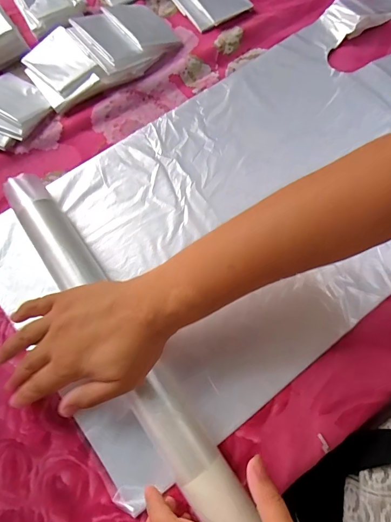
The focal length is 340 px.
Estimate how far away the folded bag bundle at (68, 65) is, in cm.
39.7
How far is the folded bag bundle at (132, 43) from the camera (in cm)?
41.2
